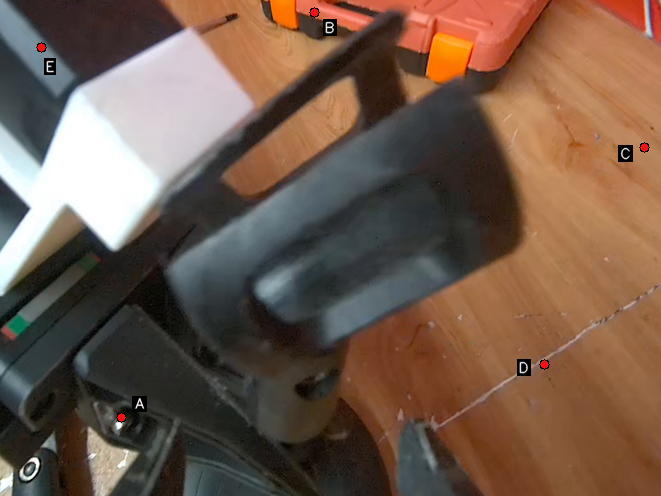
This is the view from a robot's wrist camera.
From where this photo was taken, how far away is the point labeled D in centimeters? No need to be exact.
About 27 cm.
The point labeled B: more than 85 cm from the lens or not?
No.
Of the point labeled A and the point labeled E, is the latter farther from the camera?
No.
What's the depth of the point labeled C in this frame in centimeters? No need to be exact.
About 36 cm.
